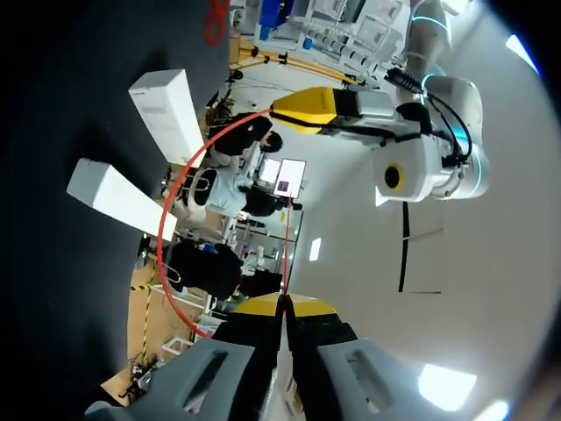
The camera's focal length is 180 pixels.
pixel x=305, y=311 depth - 0.08 meters
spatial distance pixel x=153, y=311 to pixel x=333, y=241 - 3.57 meters
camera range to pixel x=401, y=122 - 0.12 meters
